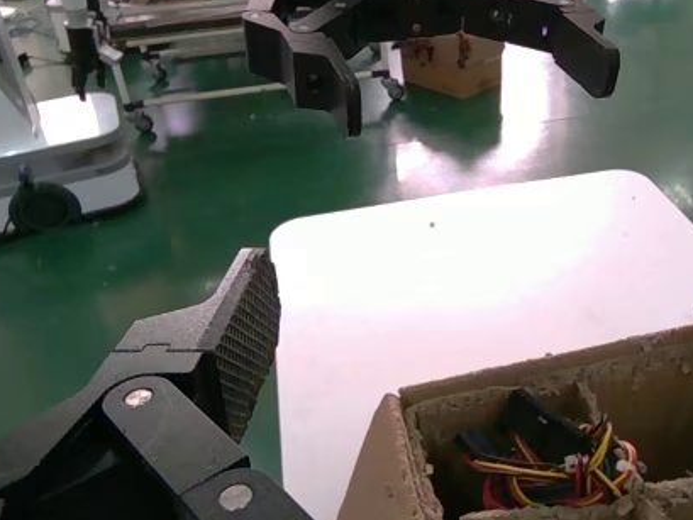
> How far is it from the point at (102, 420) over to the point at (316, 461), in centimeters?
64.5 cm
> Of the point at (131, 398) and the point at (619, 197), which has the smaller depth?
The point at (131, 398)
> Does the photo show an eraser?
No
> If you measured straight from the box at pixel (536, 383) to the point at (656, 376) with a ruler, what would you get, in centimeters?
7.9 cm
